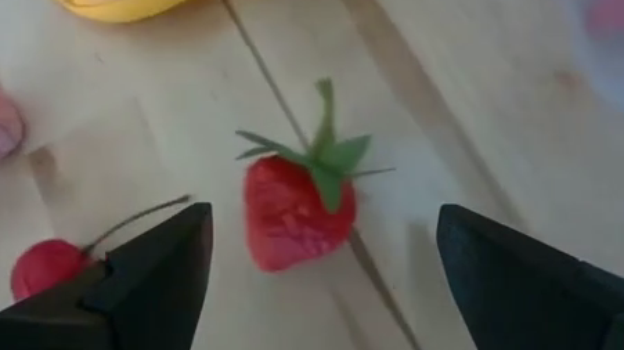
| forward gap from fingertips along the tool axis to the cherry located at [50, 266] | 8 millimeters |
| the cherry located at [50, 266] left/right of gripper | left |
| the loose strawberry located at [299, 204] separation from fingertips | 9 millimeters |
